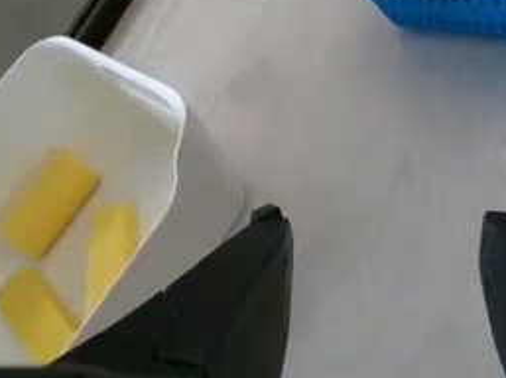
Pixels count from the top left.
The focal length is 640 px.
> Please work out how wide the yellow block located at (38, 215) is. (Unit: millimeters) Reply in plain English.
A gripper closing on the yellow block located at (38, 215) needs an opening of about 33 mm.
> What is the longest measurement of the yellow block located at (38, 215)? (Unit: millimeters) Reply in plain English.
The longest visible dimension of the yellow block located at (38, 215) is 61 mm.
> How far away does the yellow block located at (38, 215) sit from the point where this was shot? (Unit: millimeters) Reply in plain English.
The yellow block located at (38, 215) appears at a camera distance of 374 mm.
